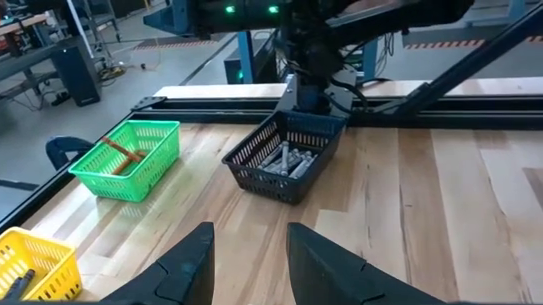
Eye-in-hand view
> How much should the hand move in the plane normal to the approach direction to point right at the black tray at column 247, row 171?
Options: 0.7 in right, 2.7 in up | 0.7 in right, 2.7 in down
0.7 in right, 2.7 in down
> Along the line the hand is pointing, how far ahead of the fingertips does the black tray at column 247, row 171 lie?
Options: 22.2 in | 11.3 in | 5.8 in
11.3 in
